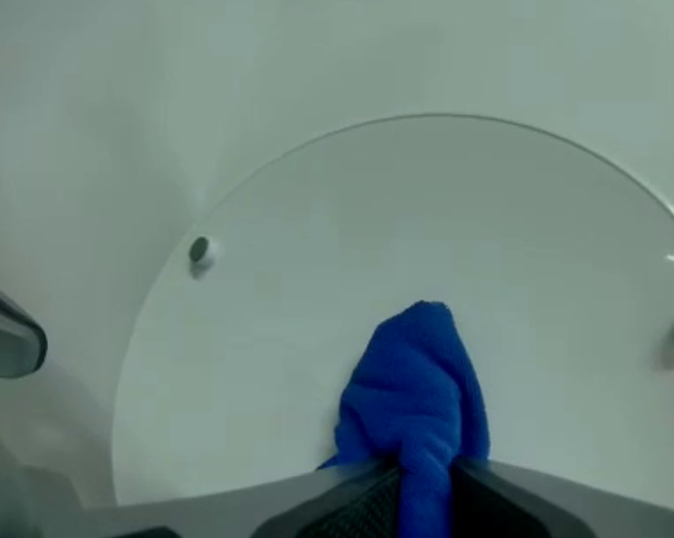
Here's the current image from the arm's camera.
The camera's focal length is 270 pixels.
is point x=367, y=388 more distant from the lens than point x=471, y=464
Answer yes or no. Yes.
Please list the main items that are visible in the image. A cloth, gripper jaws and a rounded white surface.
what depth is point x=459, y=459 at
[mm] The distance between the lens and point x=459, y=459 is 76 mm.
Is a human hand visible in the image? No, it is not.
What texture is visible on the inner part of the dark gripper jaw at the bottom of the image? It has a fine, crosshatched texture.
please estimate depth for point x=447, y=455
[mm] In this image, the depth of point x=447, y=455 is roughly 76 mm.
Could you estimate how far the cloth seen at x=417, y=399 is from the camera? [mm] From the viewpoint of this photo, the cloth seen at x=417, y=399 is 93 mm away.
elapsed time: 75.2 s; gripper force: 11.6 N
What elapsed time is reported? 75.2 s
